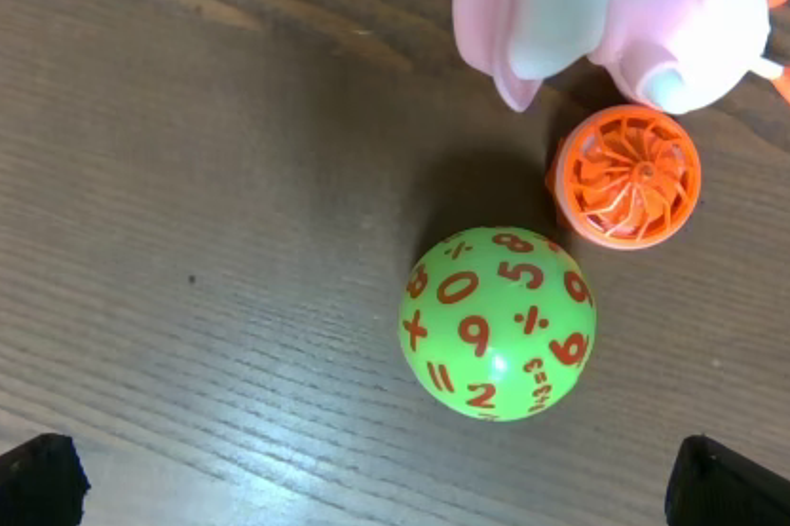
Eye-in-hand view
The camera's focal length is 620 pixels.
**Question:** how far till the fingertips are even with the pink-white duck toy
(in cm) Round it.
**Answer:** Approximately 14 cm

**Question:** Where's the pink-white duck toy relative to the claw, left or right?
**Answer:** Right

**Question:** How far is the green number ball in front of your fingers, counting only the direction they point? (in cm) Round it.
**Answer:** Approximately 8 cm

